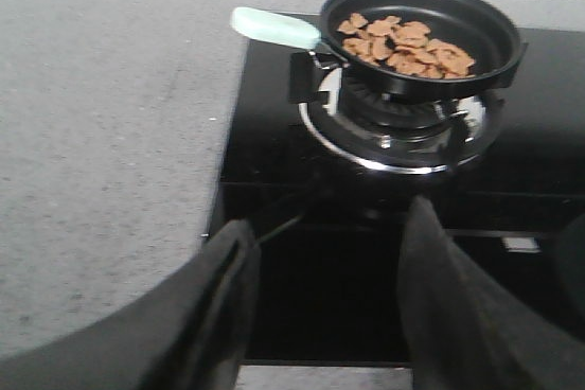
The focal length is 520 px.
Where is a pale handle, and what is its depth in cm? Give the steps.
Location: (260, 25)
Edges: (231, 19), (319, 38)
Apparent size = sqrt((319 - 231)^2 + (38 - 19)^2) = 90 px
Physical size ≈ 6.2 cm
Distance from the camera = focal length * physical size / apparent size = 520 * 6.2 / 90 = 35.8 cm
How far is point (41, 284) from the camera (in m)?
0.322
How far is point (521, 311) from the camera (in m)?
0.083
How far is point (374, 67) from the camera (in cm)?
36.4
